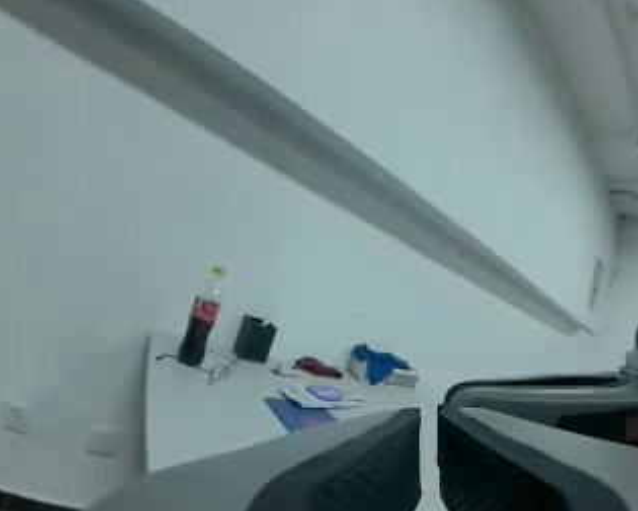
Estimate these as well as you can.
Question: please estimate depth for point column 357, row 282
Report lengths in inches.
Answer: Around 48.0 in.

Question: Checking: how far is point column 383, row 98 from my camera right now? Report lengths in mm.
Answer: Its depth is about 1017 mm.

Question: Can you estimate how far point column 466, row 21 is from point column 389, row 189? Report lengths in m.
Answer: 0.974 m

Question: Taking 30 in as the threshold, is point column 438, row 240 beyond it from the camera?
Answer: yes

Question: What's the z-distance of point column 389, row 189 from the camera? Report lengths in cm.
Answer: Somewhere near 121.1 cm.

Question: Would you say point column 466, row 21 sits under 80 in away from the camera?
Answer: yes

